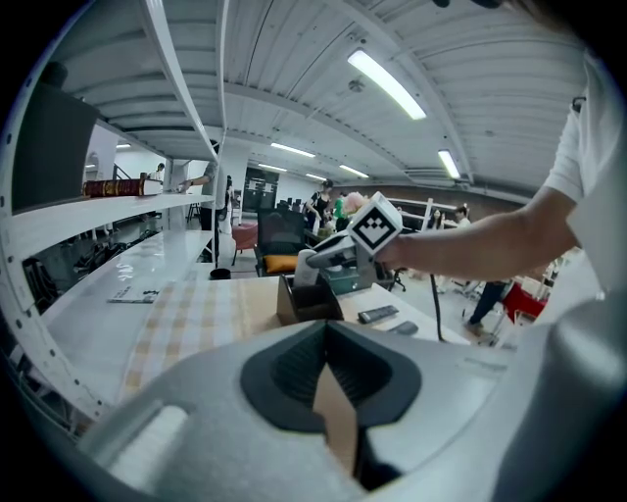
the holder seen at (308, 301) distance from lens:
32.9 centimetres
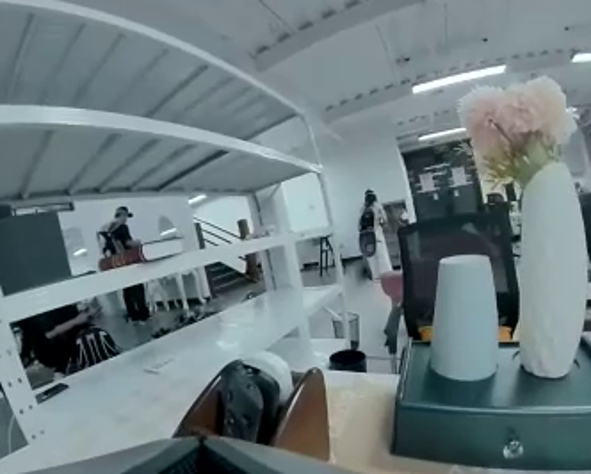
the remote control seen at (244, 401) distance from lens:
14.6 centimetres
